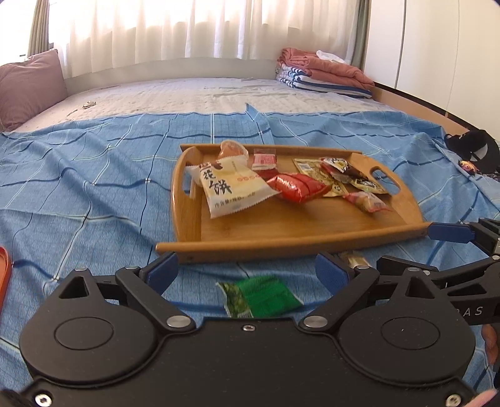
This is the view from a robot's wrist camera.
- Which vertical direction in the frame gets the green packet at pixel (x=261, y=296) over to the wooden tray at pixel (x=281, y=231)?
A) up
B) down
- A) up
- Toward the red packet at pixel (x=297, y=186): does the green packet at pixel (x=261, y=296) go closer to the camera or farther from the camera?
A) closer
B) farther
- B) farther
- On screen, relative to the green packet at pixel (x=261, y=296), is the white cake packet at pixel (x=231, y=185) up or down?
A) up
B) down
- A) up
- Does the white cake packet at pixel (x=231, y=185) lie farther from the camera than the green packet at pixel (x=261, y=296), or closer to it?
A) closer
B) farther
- B) farther
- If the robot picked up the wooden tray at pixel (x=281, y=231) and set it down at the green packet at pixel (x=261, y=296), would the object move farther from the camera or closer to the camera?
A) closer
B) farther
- A) closer
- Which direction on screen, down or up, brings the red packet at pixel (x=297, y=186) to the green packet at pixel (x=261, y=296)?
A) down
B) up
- A) down
